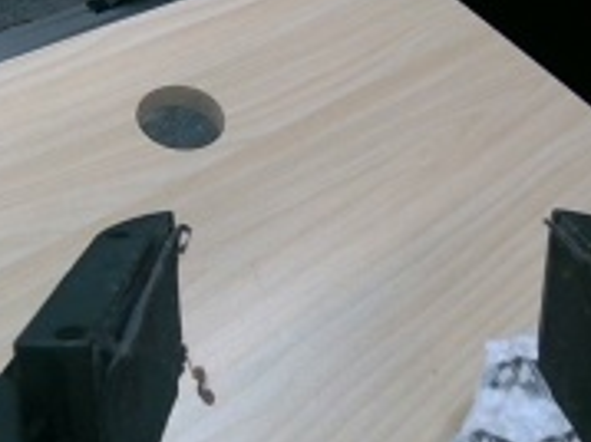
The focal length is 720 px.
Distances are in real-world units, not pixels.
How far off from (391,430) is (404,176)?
0.153 meters

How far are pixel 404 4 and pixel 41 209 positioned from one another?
0.985 feet

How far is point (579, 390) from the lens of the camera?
91 millimetres

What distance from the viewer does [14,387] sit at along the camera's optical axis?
7.0cm

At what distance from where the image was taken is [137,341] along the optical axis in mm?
80

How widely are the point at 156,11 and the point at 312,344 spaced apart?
0.242 m

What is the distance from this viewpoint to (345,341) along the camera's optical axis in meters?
0.343

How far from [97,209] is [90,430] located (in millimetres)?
298

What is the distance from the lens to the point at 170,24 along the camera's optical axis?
44.9 centimetres

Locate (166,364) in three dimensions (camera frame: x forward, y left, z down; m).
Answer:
(0.092, 0.016, 0.018)

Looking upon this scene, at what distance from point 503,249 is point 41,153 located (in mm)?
253

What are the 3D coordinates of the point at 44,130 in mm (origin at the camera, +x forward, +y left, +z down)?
(379, 132, -48)

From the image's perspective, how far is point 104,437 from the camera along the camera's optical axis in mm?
71

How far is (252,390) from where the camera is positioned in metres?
0.319

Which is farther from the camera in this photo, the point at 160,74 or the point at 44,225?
the point at 160,74

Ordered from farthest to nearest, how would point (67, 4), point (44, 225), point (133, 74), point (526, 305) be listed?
1. point (67, 4)
2. point (133, 74)
3. point (526, 305)
4. point (44, 225)

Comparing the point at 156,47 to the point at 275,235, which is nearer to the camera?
the point at 275,235

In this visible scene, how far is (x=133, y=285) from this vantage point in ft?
0.269

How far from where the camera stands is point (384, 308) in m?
0.358

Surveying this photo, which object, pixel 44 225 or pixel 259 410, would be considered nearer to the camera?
pixel 259 410

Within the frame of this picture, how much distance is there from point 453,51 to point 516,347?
231mm

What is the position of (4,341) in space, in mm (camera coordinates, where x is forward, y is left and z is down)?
(308, 124, 51)

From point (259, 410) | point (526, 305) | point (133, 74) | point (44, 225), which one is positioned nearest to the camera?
point (259, 410)
